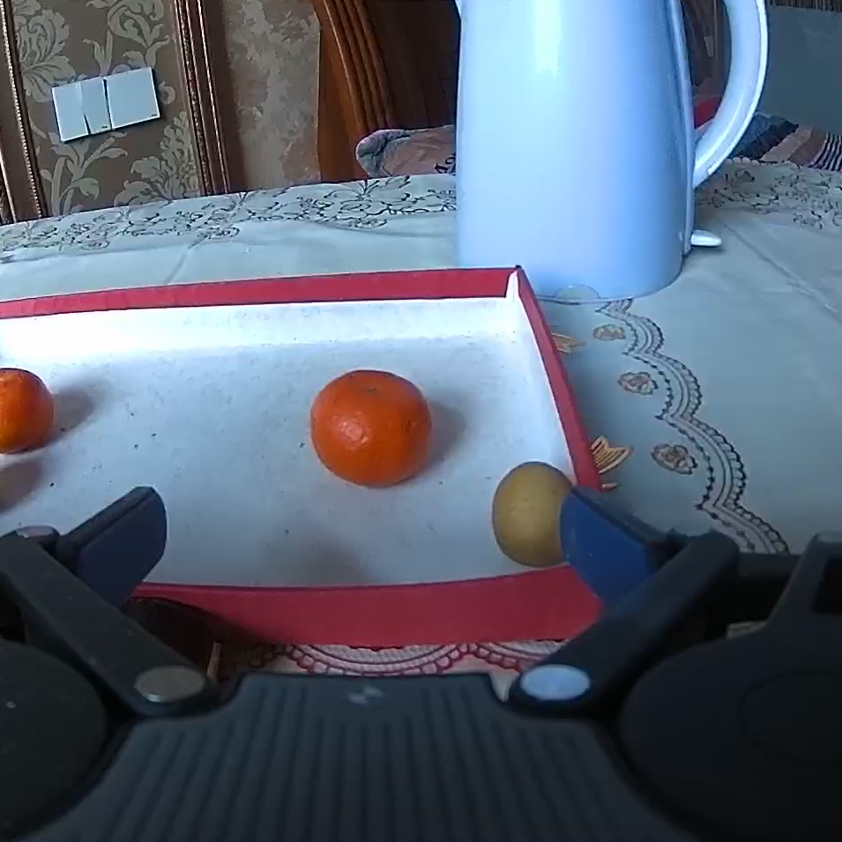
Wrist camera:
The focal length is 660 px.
<question>If the wrist camera were aimed at the white kettle, which way should it pan to aim at the orange near (370,424), right or left?</question>
<answer>Left</answer>
<question>Panning a tight window horizontally from the orange near (370,424) toward the white kettle: is that a pan to the left or right?</question>
<answer>Right</answer>
<question>If the camera can't move and both are equally far away, which of the orange near (370,424) or the white kettle would need a more telephoto setting to fill the picture?</question>
<answer>The orange</answer>
<question>If the orange near (370,424) and the white kettle were lined up directly in front of the lens without changing how far each is from it, which would stay fully visible, the orange near (370,424) or the white kettle?</question>
<answer>The orange</answer>
<question>If you could just squeeze the orange near (370,424) through an opening, would the white kettle make it through that same opening?</question>
<answer>No</answer>
